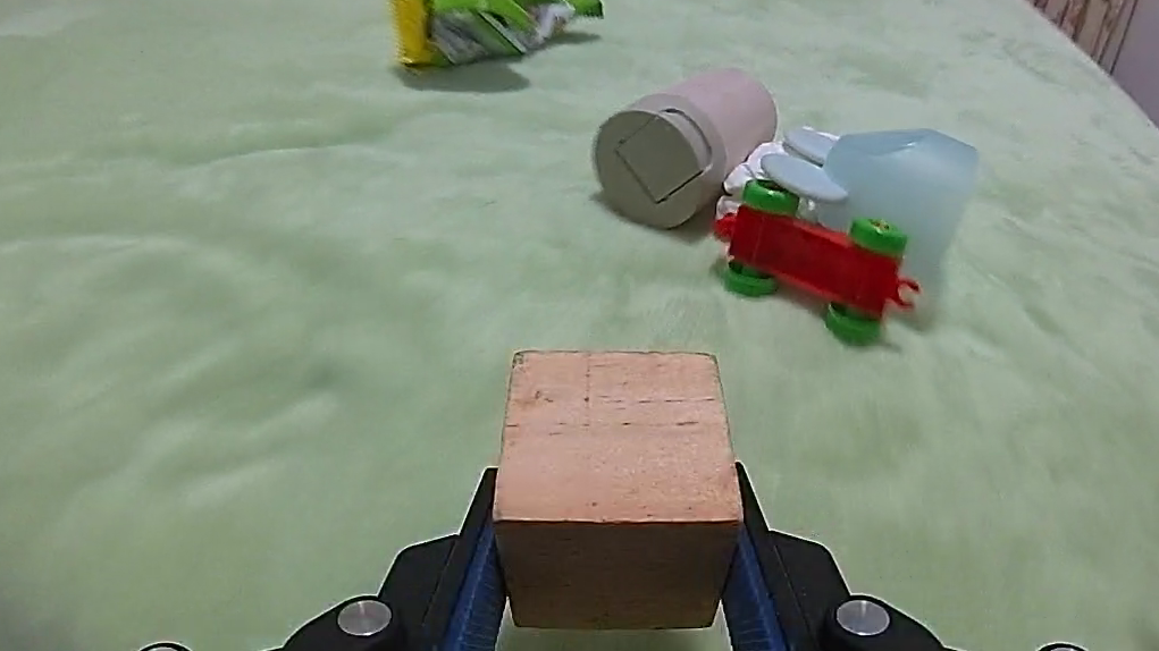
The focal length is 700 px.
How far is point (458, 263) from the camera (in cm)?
23.2
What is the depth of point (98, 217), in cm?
23.5
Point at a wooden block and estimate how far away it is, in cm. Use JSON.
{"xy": [615, 492], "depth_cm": 9.3}
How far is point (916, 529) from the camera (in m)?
0.170
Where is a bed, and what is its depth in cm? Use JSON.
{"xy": [158, 265], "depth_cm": 21.6}
